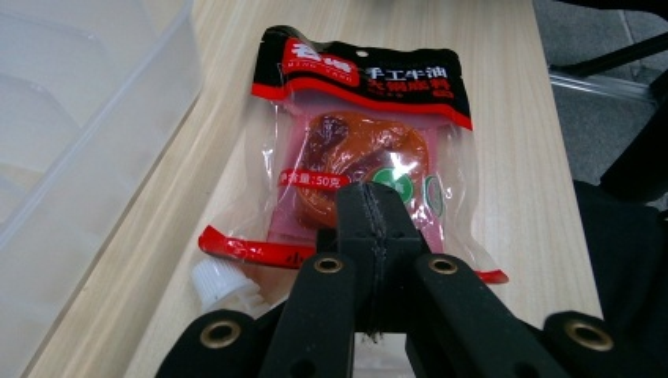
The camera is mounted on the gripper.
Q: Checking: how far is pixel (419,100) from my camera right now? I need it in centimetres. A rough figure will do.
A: I'd say 17 centimetres.
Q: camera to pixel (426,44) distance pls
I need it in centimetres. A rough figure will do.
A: Estimated at 22 centimetres.
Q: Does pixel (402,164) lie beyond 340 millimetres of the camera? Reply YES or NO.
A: NO.
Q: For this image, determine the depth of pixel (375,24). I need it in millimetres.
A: Pixel (375,24) sits about 225 millimetres away.
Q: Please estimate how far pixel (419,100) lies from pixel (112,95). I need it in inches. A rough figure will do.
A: Just about 5 inches.
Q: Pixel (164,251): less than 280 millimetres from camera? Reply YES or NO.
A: YES.
